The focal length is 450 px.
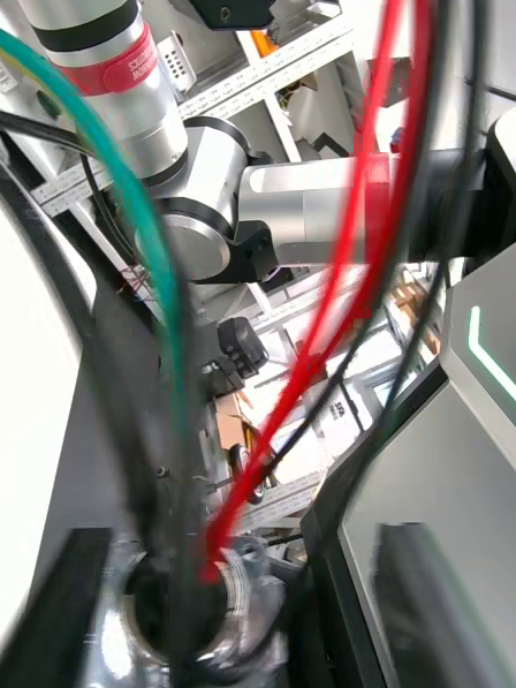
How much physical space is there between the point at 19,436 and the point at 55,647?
508 millimetres

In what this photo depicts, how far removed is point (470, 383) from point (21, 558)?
463mm

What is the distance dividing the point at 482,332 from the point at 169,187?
0.27 metres

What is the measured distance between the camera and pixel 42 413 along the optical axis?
1.910ft

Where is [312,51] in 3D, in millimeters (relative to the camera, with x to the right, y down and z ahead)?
(267, -1431, 2156)

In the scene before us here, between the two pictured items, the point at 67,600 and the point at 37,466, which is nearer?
the point at 67,600

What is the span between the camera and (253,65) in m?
2.13

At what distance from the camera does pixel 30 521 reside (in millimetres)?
489

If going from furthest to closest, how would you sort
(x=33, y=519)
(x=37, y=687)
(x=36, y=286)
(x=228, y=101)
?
1. (x=228, y=101)
2. (x=36, y=286)
3. (x=33, y=519)
4. (x=37, y=687)

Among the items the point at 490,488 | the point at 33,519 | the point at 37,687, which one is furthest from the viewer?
the point at 33,519

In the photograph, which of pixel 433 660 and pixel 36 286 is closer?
pixel 433 660

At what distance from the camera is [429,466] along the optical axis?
0.22 metres

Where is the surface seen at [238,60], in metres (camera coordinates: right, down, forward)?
(-0.094, -1.402, 2.184)

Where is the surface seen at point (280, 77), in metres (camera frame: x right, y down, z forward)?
(0.111, -1.327, 2.205)

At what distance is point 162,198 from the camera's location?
1.226ft

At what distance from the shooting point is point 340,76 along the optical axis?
2.61 metres

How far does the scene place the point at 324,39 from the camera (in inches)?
83.76

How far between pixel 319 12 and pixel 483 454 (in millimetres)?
2691

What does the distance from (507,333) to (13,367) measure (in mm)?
559

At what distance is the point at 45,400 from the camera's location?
601mm

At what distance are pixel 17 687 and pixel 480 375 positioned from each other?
7.62 inches

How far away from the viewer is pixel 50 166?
89.37 inches

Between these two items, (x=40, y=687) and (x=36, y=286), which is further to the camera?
(x=36, y=286)
